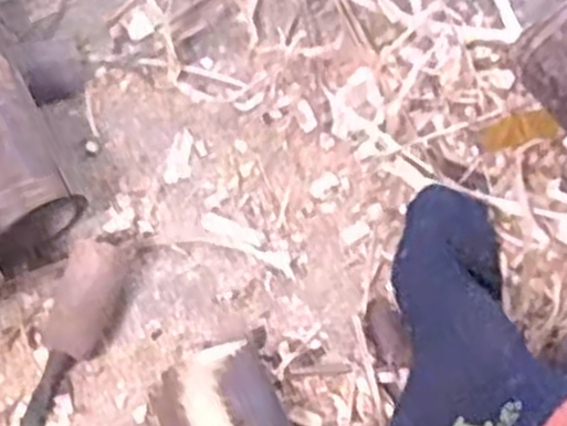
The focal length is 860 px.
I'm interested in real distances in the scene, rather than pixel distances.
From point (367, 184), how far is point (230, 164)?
0.351ft

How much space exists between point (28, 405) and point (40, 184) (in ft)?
0.504

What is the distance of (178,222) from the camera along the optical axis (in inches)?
25.68

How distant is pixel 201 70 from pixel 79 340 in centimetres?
24.8

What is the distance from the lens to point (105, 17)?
2.384 ft

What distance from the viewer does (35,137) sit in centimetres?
59.3

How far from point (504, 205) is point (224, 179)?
20.9cm

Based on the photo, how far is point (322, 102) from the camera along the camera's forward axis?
0.710m

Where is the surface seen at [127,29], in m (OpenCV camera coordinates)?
(-0.129, -0.150, 0.719)

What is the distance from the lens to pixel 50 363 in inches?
22.93

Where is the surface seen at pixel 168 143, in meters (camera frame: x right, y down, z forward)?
(-0.091, -0.054, 0.680)

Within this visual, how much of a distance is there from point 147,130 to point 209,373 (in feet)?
0.716

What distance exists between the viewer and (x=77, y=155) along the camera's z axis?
66.5 centimetres

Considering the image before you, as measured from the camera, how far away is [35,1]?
718 mm

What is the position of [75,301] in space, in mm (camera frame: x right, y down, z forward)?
(-142, 60, 578)

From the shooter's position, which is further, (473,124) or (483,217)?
(473,124)

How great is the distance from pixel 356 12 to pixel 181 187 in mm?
212

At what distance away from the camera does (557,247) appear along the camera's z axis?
0.660 meters

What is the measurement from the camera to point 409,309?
0.591 meters
